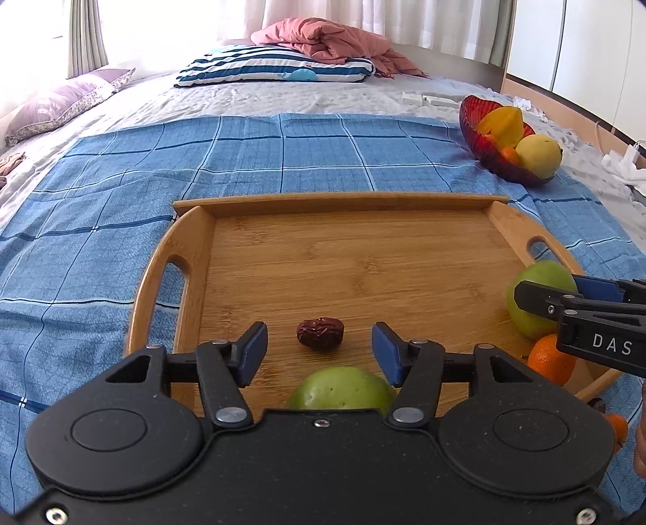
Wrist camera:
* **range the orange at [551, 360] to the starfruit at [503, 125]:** 443 millimetres.
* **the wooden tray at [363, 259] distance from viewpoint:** 248 millimetres.
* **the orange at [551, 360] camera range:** 145 millimetres.
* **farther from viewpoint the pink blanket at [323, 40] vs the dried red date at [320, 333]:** The pink blanket.
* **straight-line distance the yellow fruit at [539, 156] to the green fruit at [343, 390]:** 490 millimetres.
